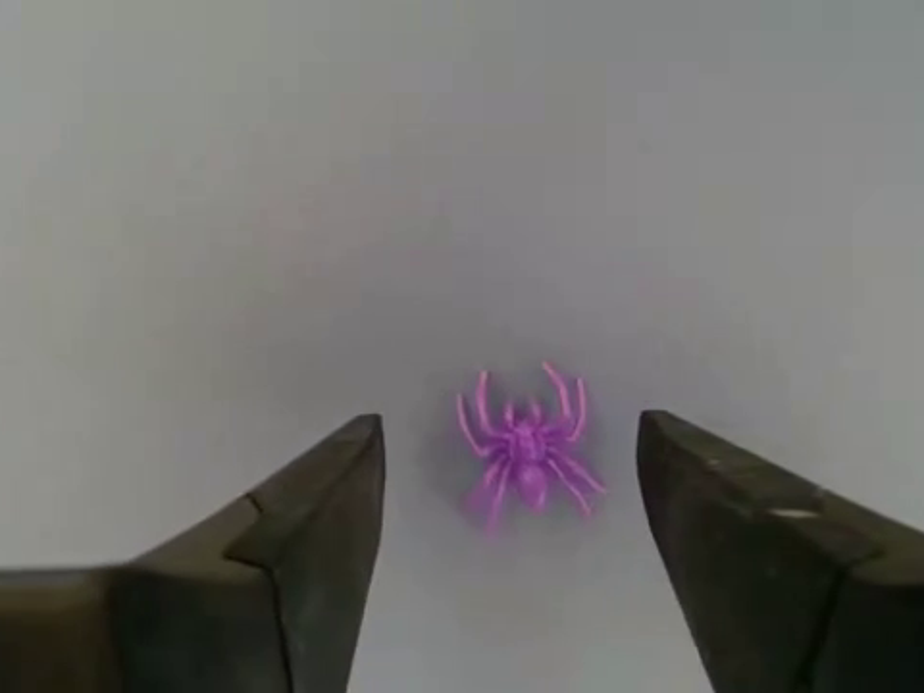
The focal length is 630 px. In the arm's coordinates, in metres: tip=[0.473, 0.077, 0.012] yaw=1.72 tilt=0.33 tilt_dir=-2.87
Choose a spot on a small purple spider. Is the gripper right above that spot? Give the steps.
Small purple spider: pixel (524, 459)
Where the gripper would land: (508, 441)
Error right in the image ≈ 0.004 m
Error up in the image ≈ -0.004 m
Image right, in the arm's axes = (cos(yaw), sin(yaw)) = (cos(1.72), sin(1.72)) = (-0.149, 0.989)
Image up, in the arm's axes = (-sin(yaw), cos(yaw)) = (-0.989, -0.149)
Move = error right × image right + error up × image up = 0.004 × (-0.149, 0.989) + (-0.004) × (-0.989, -0.149) = (0.003, 0.005) m
Goal = tip + move = (0.473, 0.077) + (0.003, 0.005) = (0.476, 0.082) m
Distance to move = √(0.003² + 0.005²) = 0.006 m
Lined up (within 0.02 m)? 0.006 < 0.02, so yes
